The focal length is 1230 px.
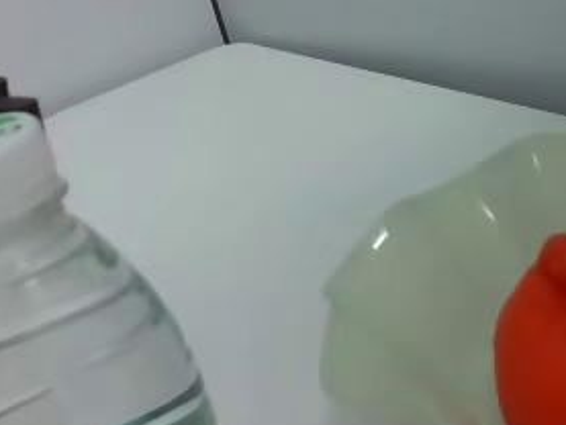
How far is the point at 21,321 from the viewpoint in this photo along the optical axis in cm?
30.0

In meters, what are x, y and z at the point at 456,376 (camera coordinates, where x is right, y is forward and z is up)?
(0.063, 0.453, -0.060)

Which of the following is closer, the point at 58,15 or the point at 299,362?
the point at 299,362

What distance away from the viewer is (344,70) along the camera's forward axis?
0.848 meters

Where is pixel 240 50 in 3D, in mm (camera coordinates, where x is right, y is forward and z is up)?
(-33, 961, 126)

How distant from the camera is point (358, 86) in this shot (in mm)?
809

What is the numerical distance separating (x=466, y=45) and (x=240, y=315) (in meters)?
0.273

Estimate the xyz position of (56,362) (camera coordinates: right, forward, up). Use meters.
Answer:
(-0.052, 0.302, -0.035)

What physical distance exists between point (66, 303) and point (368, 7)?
56.2 centimetres

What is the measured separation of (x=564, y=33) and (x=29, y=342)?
0.454 m

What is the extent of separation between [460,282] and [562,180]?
0.064 meters

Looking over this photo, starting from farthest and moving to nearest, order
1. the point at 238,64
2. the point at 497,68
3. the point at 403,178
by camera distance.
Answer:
the point at 238,64 > the point at 497,68 > the point at 403,178

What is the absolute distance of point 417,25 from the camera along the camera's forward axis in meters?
0.793

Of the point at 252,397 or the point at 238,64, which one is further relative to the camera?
the point at 238,64

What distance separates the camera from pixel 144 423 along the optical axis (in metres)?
0.311

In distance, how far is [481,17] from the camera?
73.5cm

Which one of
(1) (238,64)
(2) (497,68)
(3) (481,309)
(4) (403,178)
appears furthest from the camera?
(1) (238,64)

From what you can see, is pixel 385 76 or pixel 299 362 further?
pixel 385 76

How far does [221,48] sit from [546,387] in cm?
63.6

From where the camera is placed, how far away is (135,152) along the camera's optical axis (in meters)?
0.817

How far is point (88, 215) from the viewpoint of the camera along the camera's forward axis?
739mm

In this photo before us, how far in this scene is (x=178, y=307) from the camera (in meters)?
0.602
